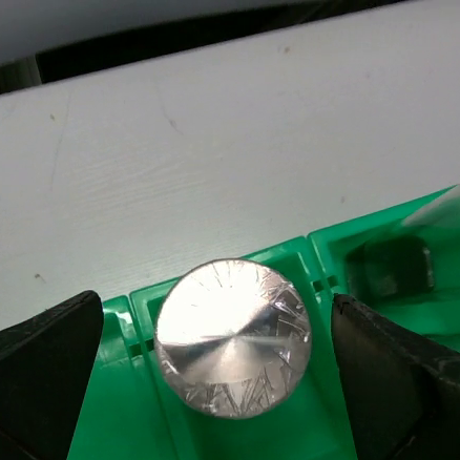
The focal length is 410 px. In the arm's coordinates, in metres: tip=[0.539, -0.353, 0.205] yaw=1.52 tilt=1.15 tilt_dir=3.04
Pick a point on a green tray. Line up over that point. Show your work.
Green tray: pixel (143, 446)
Spot straight below the gripper: (210, 313)
Error right in the picture ≈ -0.042 m
Error up in the picture ≈ -0.081 m
Picture right, in the arm's axes = (cos(yaw), sin(yaw)) = (cos(1.52), sin(1.52)) = (0.051, 0.999)
Picture up, in the arm's axes = (-sin(yaw), cos(yaw)) = (-0.999, 0.051)
Move = error right × picture right + error up × picture up = -0.042 × (0.051, 0.999) + (-0.081) × (-0.999, 0.051) = (0.079, -0.046) m
Goal = tip + move = (0.539, -0.353) + (0.079, -0.046) = (0.618, -0.399) m
Distance to move = √(0.079² + (-0.046)²) = 0.091 m
Lined up to begin with (within 0.02 m)? 0.091 ≥ 0.02, so no
